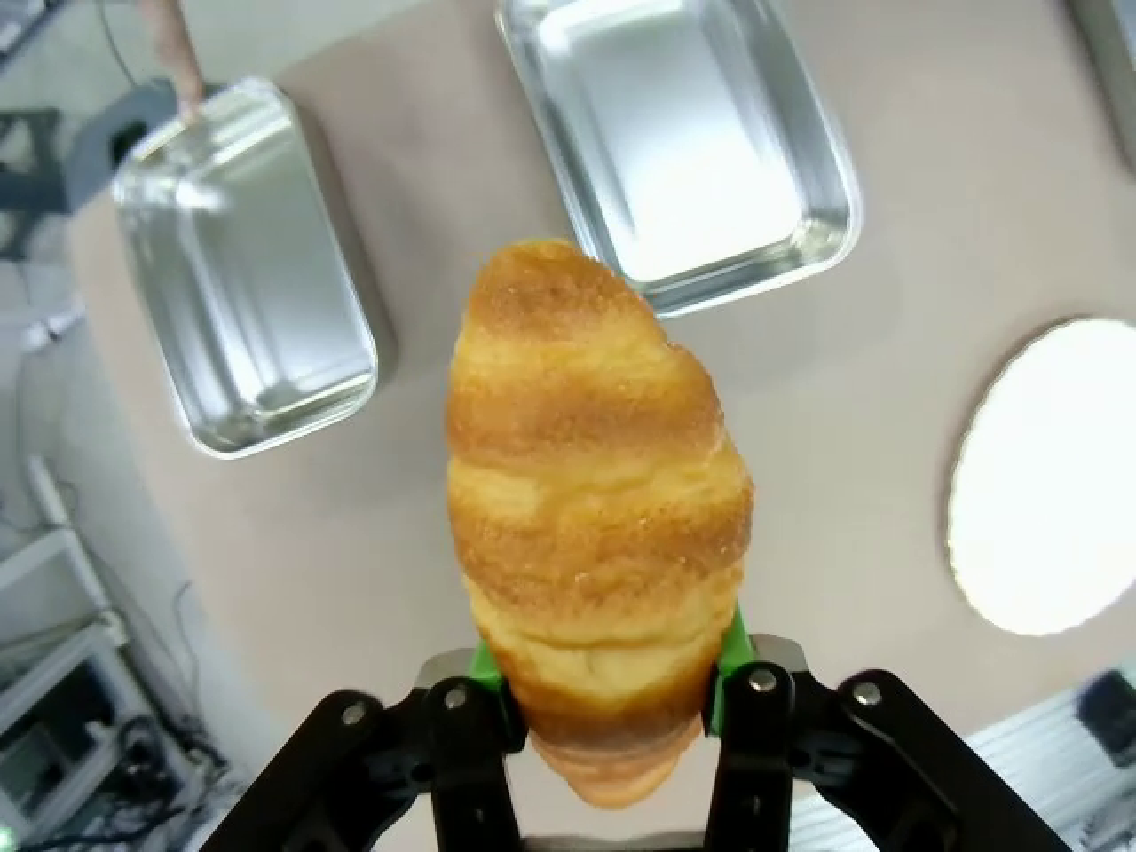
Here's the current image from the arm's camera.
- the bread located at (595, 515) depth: 10.3 cm.
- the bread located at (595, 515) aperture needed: 5.4 cm.
